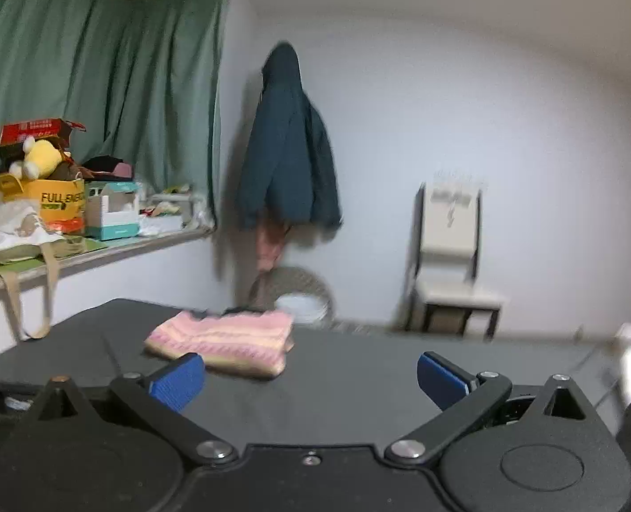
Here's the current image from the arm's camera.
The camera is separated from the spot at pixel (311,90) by 1.7 metres.
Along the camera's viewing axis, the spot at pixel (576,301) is 1.7 metres out.
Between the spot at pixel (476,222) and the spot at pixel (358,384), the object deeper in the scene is the spot at pixel (476,222).
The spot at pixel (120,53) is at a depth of 1.2 metres.
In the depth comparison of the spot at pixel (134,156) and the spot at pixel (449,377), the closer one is the spot at pixel (449,377).
